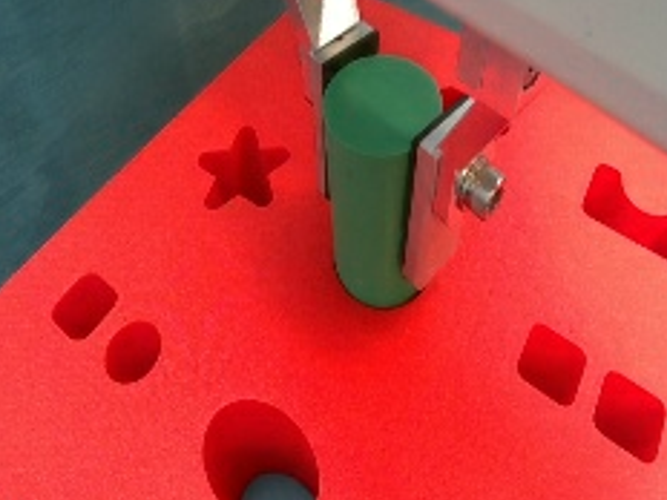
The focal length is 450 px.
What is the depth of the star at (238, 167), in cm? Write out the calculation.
True span ≈ 3.1 cm
Edge pixels: (205, 169), (280, 165)
Span in pixels = sqrt((280 - 205)^2 + (169 - 165)^2) = 75 px
Distance from the camera = focal length * true span / span in pixels = 450 * 3.1 / 75 = 18.6 cm
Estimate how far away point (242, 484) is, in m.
0.151
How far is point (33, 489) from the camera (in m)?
0.127
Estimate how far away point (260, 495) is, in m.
0.150
